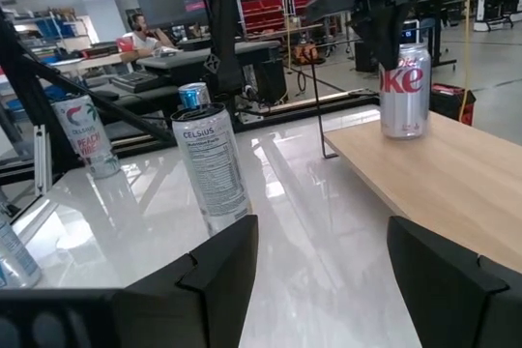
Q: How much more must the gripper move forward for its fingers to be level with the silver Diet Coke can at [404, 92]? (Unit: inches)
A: 13.2 inches
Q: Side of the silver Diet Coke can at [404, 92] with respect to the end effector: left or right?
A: right
